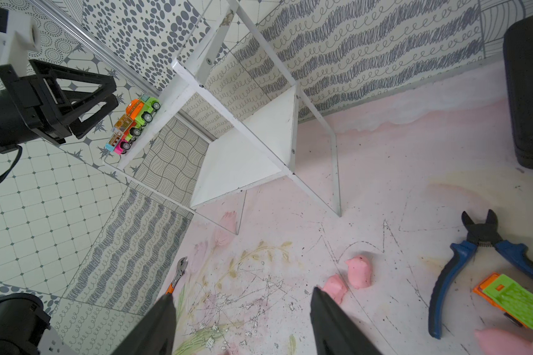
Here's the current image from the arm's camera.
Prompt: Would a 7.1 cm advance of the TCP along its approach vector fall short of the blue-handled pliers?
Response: yep

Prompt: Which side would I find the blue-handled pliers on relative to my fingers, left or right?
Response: right

